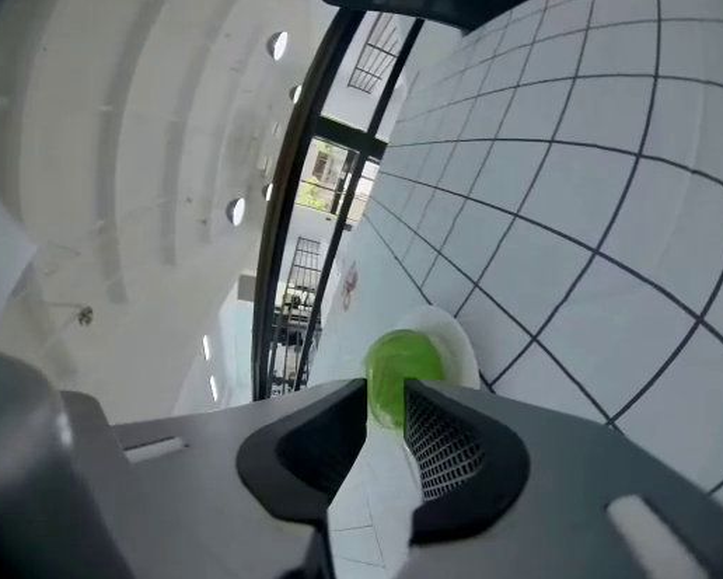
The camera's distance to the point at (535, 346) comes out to 11.2 cm.
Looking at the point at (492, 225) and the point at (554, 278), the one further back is the point at (492, 225).
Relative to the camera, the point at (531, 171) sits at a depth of 12.3 cm.
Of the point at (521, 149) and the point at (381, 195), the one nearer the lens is the point at (521, 149).
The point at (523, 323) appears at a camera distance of 12.4 cm.
